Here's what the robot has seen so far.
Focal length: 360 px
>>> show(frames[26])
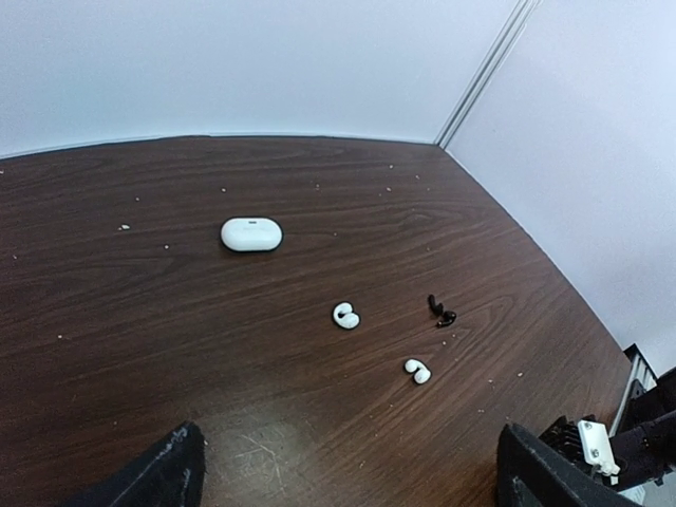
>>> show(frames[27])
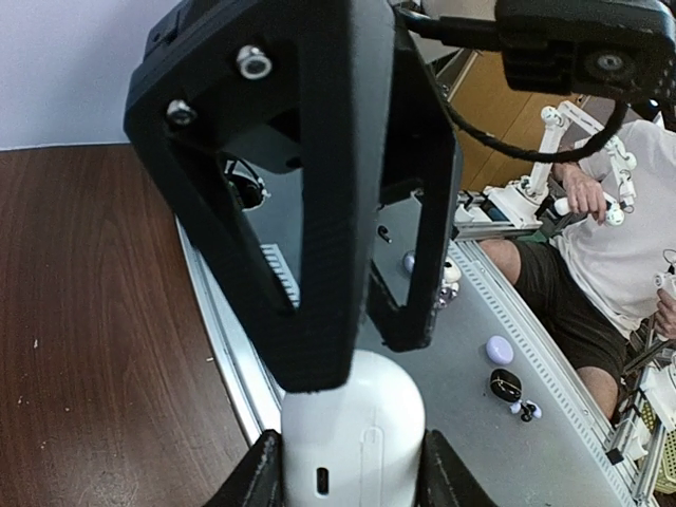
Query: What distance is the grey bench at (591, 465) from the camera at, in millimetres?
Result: 418 millimetres.
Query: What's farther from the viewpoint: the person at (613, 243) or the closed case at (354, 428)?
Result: The person.
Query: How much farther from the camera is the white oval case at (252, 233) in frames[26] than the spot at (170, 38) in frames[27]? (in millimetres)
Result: 294 millimetres.
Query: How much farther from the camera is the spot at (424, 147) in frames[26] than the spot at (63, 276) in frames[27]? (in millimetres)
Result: 496 millimetres.
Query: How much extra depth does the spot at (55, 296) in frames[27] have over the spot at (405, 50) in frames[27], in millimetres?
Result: 209 millimetres.
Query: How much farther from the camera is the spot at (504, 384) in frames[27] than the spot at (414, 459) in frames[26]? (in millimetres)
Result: 155 millimetres.
